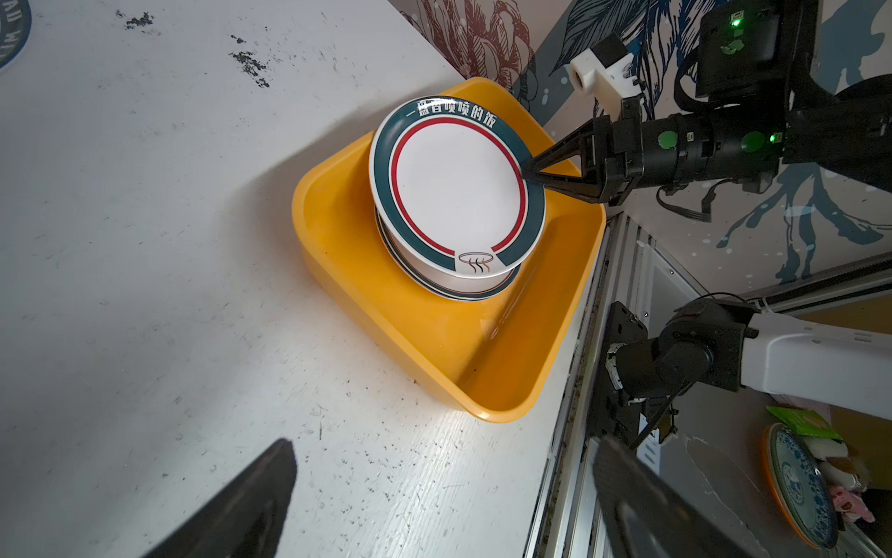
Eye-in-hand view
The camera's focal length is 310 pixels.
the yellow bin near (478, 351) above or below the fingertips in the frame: Above
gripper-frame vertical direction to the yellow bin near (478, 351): Down
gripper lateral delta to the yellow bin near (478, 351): Right: 4.0 cm
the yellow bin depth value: 33.2 cm
